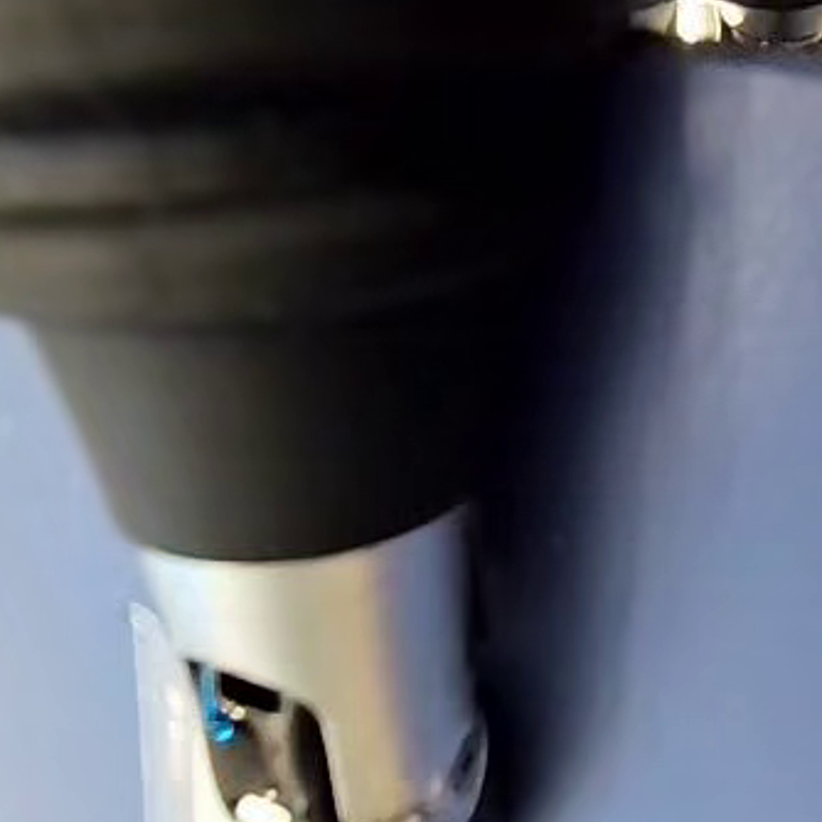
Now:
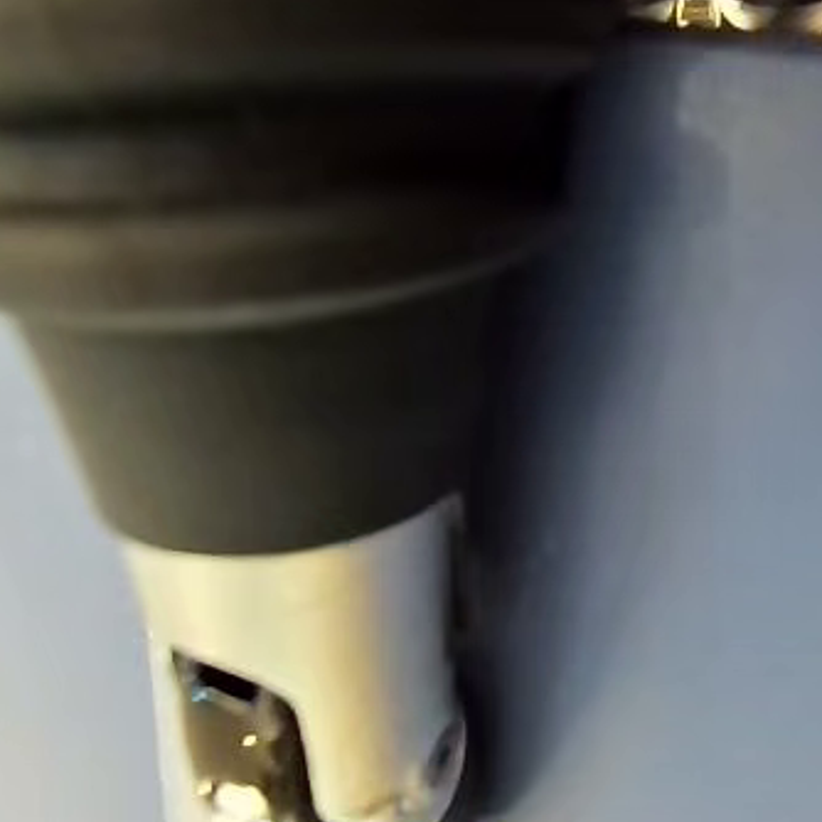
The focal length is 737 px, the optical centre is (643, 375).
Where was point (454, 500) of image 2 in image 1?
on the gripper
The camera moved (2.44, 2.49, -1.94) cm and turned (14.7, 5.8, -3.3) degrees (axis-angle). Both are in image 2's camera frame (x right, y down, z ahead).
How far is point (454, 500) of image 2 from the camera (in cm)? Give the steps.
Same point in image 1: it moves with the camera, so can't triangulate
Estimated depth: about 7.1 cm
